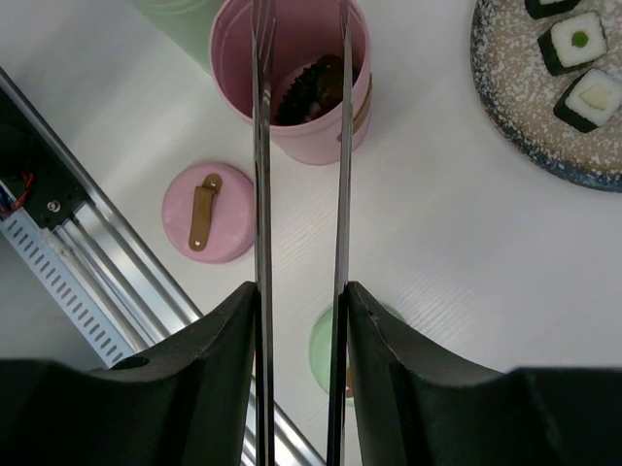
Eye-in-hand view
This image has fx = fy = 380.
<question>Rotating the image by a half turn, which half holds the green cup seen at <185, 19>, right or left?</question>
<answer>right</answer>
<question>Imagine arms parked at each side of the frame. Which arm, left or right, would need to stretch less to reach the green cup?</question>
<answer>left</answer>
<question>Which way should the camera turn, left or right, for the speckled plate seen at <519, 92> to leave the frame before whatever is at the centre of the current view does?</question>
<answer>left</answer>
